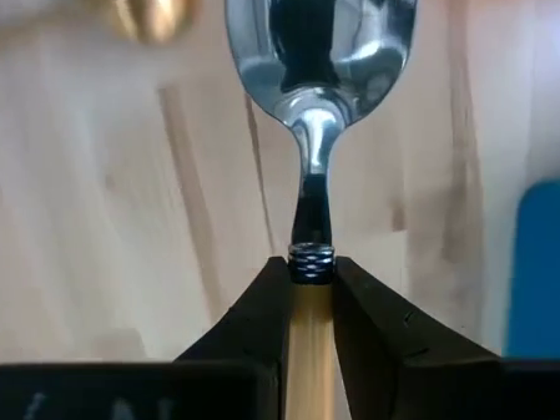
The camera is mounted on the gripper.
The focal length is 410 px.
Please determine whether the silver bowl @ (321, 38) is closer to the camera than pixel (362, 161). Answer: yes
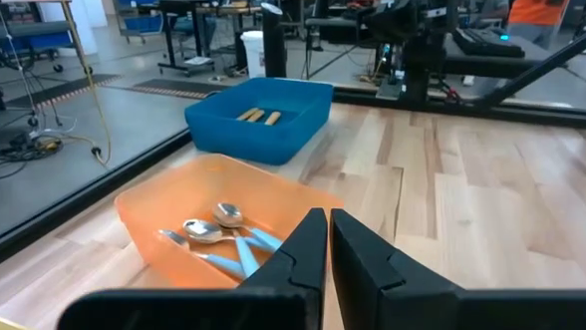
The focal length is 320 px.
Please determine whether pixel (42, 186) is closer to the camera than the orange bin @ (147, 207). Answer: no
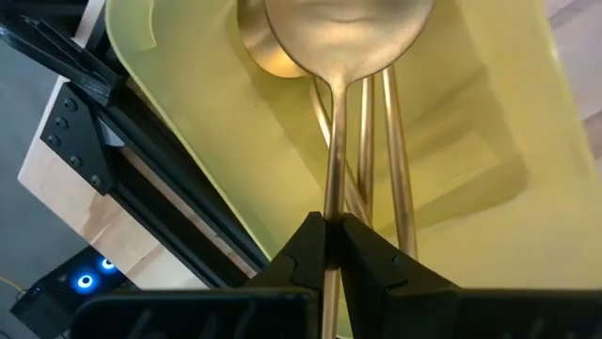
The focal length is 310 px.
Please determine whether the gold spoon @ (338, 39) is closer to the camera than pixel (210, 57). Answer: yes
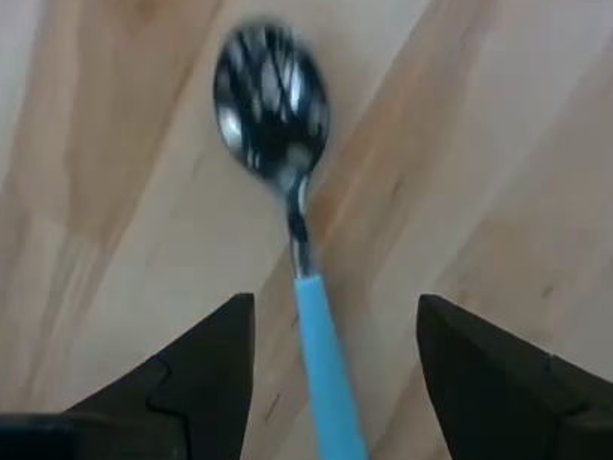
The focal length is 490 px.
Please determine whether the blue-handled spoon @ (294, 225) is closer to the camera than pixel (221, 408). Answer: no
